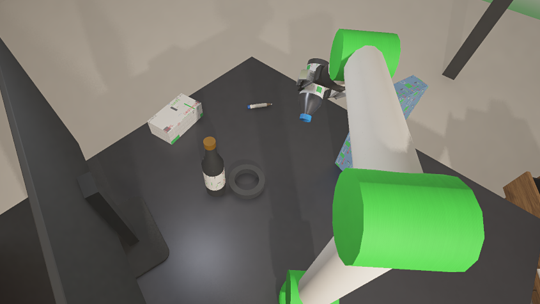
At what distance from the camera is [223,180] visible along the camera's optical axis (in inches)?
31.62

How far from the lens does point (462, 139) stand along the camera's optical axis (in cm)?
212.3

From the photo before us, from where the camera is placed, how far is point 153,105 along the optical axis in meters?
2.09

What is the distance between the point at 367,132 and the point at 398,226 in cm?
12.8

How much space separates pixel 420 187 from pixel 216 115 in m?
0.89

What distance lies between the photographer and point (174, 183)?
865mm

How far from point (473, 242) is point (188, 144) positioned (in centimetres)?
86.1

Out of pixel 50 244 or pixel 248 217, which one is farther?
pixel 248 217

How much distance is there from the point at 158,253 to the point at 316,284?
0.47m

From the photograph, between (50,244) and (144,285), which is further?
(144,285)

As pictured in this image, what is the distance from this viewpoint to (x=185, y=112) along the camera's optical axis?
0.96 metres

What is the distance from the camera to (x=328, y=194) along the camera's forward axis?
0.89 meters

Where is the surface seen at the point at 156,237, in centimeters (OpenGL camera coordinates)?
(-30.8, -23.1, -75.0)

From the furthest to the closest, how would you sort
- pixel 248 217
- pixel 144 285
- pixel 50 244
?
pixel 248 217 > pixel 144 285 > pixel 50 244

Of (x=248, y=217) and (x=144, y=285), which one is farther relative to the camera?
(x=248, y=217)

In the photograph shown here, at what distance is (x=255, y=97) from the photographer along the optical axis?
1129 millimetres

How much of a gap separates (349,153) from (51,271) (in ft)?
2.52

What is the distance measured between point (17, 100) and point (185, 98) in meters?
0.59

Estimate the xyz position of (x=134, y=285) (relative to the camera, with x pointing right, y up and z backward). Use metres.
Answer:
(-0.269, -0.265, -0.552)

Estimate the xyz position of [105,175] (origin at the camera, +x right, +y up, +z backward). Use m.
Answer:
(-0.512, -0.073, -0.861)

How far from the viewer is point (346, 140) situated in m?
0.86

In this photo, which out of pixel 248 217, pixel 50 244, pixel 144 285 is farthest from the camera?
pixel 248 217

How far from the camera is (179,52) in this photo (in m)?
2.50
